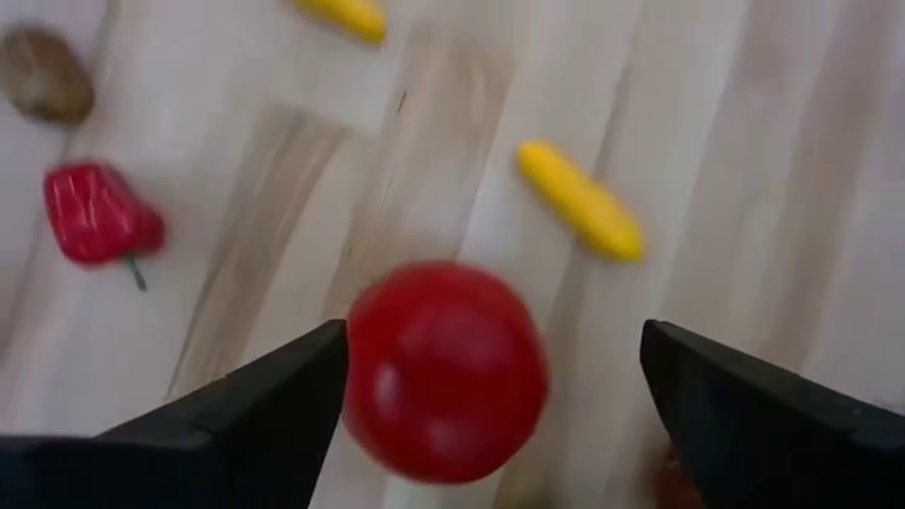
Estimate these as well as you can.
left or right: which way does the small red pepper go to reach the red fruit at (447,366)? right
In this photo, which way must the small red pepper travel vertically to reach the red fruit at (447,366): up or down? down
